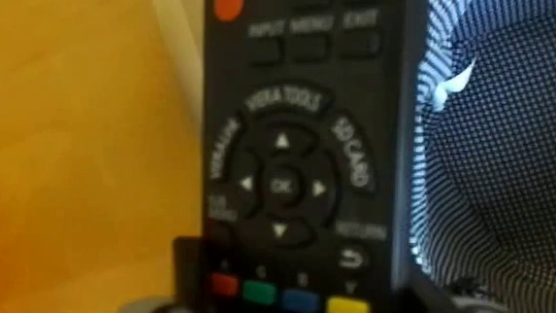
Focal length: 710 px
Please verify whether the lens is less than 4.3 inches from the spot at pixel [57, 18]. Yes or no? no
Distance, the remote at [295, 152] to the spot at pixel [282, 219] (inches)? 0.5 inches
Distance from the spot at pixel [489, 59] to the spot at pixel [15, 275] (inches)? 28.1 inches
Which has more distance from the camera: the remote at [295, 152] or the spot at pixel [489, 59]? the spot at pixel [489, 59]
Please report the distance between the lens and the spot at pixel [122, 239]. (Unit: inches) 7.5 inches
